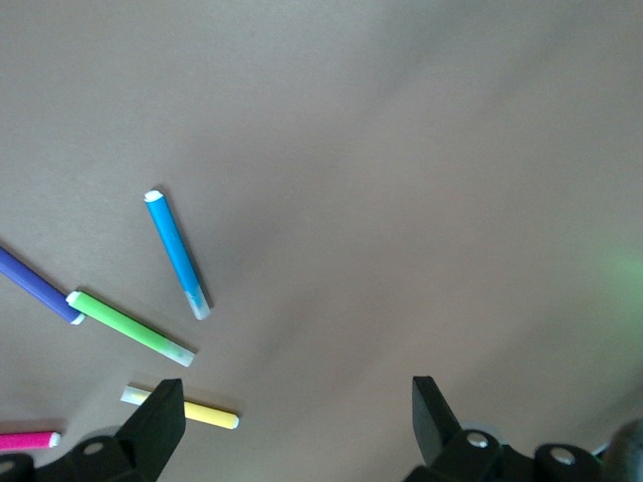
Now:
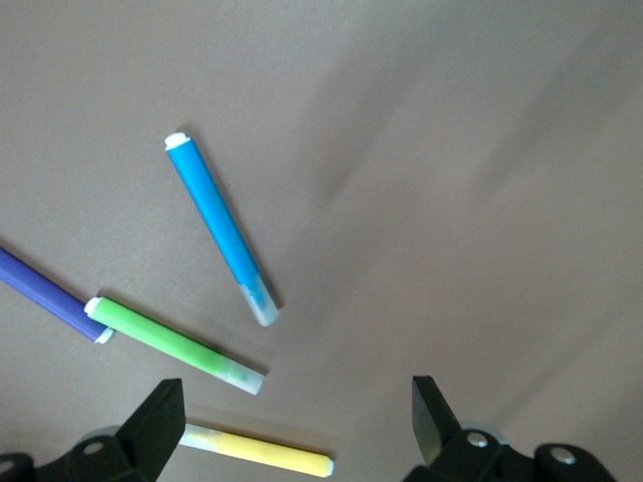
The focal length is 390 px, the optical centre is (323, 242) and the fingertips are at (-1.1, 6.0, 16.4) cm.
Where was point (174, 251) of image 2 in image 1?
[139, 264]
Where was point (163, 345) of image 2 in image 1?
[123, 329]
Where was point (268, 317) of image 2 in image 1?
[202, 314]
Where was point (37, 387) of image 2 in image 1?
[14, 353]
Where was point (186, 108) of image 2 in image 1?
[162, 174]
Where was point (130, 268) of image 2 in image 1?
[104, 273]
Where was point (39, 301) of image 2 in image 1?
[30, 290]
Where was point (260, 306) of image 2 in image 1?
[198, 306]
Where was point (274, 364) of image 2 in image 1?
[203, 346]
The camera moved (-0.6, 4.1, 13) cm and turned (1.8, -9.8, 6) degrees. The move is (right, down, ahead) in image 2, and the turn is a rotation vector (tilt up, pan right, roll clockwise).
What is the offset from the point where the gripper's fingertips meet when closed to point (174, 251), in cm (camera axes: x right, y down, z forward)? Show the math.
Same point in image 1: (139, 264)
Lens distortion: small
With the camera's turn undone = (139, 264) rotated by (-1.8, 9.8, -6) degrees = (218, 289)
Disparity in x = 218 - 174 = 44 px
Pixels from centre = 218 - 323 = -105 px
Depth = (focal length * move right - pixels from centre * move ahead) / disparity = (390 * (-0.6) - (-105) * 13) / 44 = (-234 - (-1365)) / 44 = 1131 / 44 = 25.7 cm
Right of the camera = (x - centre x) * depth / focal length = (174 - 323) * 25.7 / 390 = -9.8 cm
Down from the camera = (y - centre y) * depth / focal length = (251 - 242) * 25.7 / 390 = 0.6 cm
From the fingertips = (right, down, depth) - fingertips = (-9.8, 0.6, 25.7) - (-1.1, 6.0, 16.4) = (-8.7, -5.4, 9.3) cm
Between the fingers? no
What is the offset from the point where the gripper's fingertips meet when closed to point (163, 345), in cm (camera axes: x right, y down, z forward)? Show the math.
Same point in image 1: (123, 329)
Lens distortion: small
With the camera's turn undone = (123, 329) rotated by (-1.8, 9.8, -6) degrees = (210, 352)
Disparity in x = 210 - 163 = 47 px
Pixels from centre = 210 - 323 = -113 px
Depth = (focal length * move right - pixels from centre * move ahead) / disparity = (390 * (-0.6) - (-113) * 13) / 47 = (-234 - (-1469)) / 47 = 1235 / 47 = 26.3 cm
Right of the camera ~ -11.0 cm
Down from the camera ~ 7.1 cm
From the fingertips = (right, down, depth) - fingertips = (-11.0, 7.1, 26.3) - (-1.1, 6.0, 16.4) = (-9.9, 1.1, 9.9) cm
Between the fingers? no
